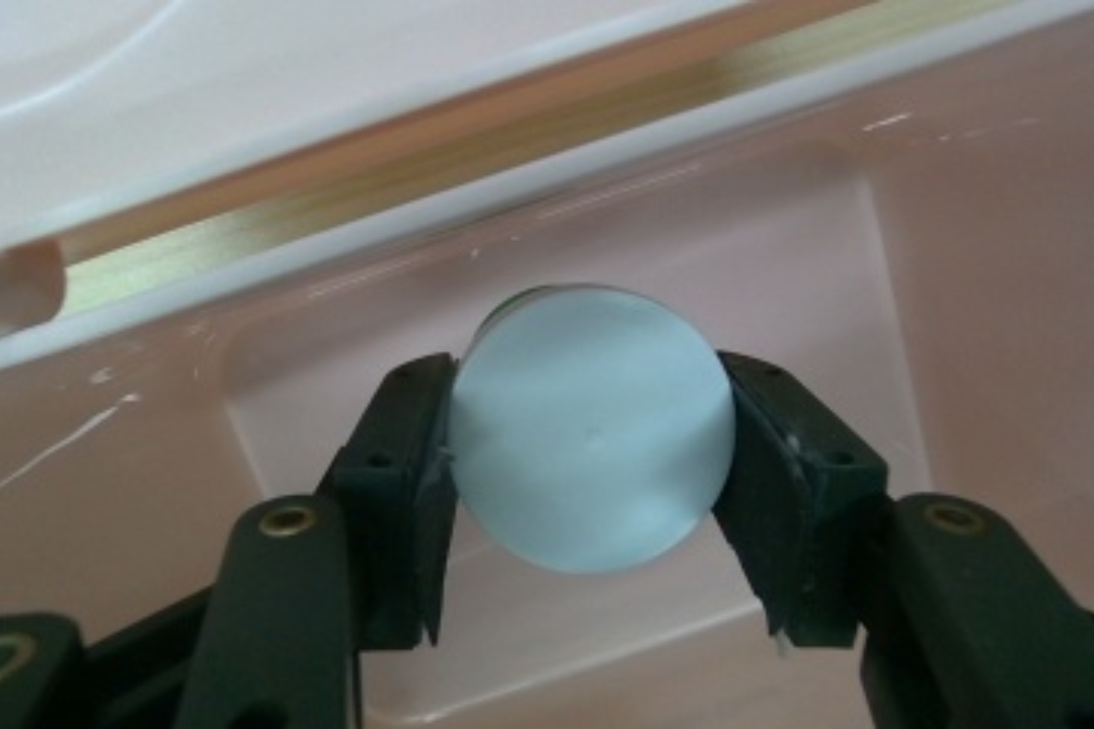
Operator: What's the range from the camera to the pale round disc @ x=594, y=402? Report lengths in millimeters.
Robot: I'd estimate 86 millimeters.
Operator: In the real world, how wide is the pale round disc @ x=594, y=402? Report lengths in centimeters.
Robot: That'd be about 3.8 centimeters.
